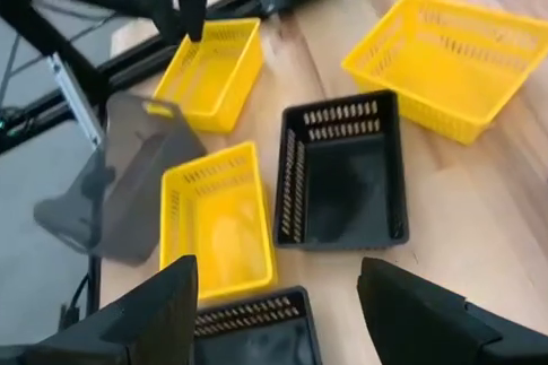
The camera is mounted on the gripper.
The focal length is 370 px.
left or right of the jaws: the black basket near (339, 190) right
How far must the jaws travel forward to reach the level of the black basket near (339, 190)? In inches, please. 10.6 inches.
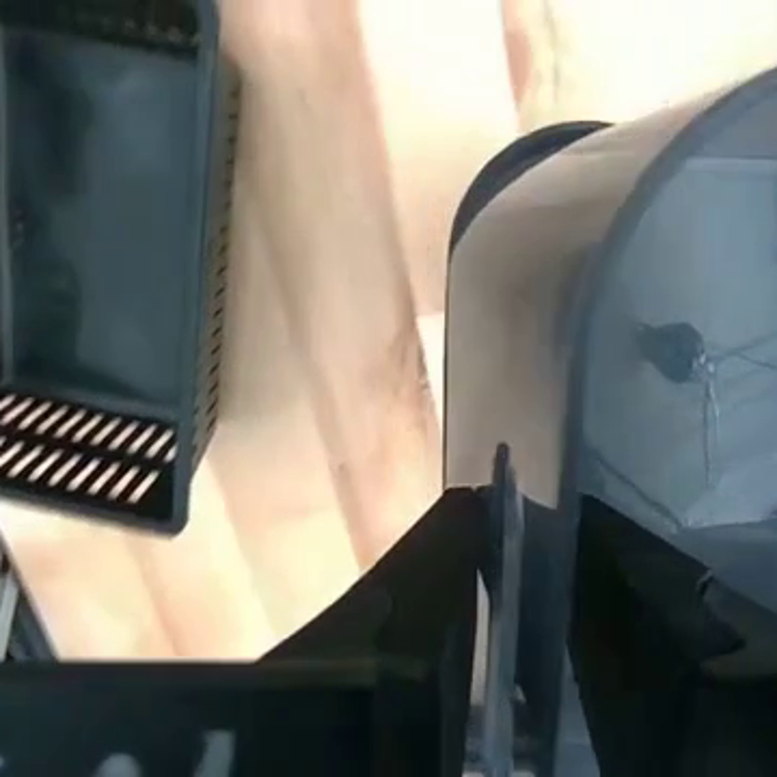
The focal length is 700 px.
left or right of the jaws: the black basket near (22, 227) left
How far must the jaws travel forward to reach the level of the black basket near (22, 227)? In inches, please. 6.1 inches.
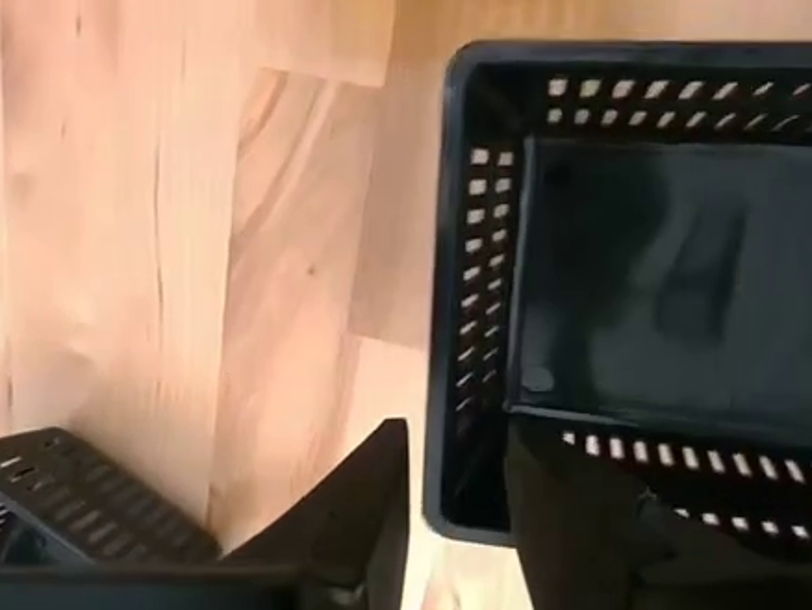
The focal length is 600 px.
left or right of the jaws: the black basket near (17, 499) left
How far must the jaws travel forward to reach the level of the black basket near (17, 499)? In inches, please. 2.6 inches.
